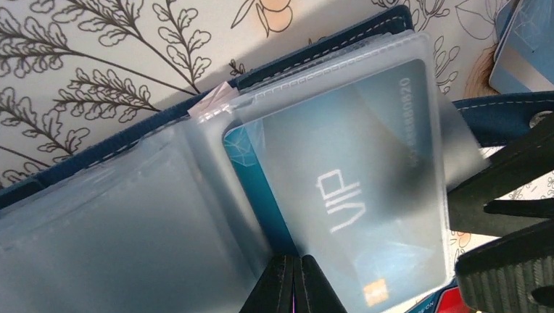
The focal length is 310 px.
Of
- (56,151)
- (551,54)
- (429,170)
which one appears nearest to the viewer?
(56,151)

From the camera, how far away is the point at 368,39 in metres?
0.084

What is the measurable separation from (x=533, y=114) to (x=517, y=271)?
0.062 metres

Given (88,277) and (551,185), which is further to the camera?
(551,185)

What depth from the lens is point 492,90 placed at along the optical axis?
0.130 metres

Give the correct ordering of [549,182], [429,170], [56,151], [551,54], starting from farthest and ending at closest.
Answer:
1. [549,182]
2. [551,54]
3. [429,170]
4. [56,151]

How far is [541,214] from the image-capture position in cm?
9.6

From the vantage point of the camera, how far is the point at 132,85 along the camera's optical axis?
6.8 cm

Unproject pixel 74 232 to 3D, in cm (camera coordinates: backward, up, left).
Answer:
(-6.4, -1.5, 4.1)

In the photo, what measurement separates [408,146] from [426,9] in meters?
0.048

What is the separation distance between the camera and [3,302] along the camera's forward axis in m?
0.062

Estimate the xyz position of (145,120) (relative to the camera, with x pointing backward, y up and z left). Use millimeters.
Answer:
(-71, 8, 29)

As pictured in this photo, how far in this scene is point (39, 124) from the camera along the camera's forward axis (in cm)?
6.2

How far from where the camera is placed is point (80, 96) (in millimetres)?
64

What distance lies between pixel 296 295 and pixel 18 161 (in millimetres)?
65

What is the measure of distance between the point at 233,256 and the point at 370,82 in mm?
58

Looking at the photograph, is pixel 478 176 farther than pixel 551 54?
No

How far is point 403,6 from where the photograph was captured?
0.094 m

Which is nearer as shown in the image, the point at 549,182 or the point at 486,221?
the point at 486,221

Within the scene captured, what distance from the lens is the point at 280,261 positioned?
0.085 meters

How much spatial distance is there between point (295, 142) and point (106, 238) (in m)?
0.047

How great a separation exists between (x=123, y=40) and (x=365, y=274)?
0.095m

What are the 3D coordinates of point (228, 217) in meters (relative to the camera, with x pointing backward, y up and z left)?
(-0.082, -0.016, 0.012)
